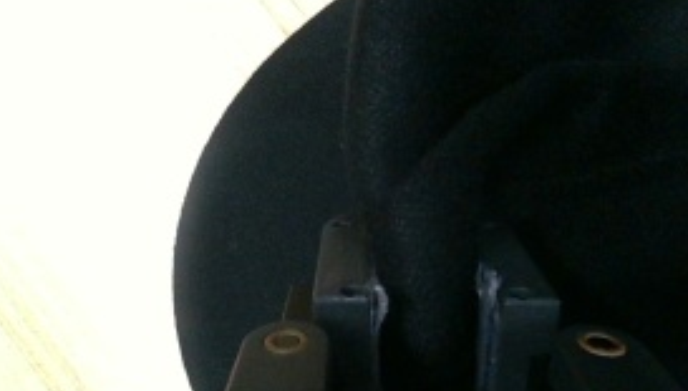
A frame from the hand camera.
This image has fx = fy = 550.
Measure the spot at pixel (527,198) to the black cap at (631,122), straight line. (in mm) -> That's roughly 26 millimetres.
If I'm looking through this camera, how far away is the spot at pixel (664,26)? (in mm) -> Looks like 112 millimetres.
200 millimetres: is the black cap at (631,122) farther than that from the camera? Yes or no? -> no
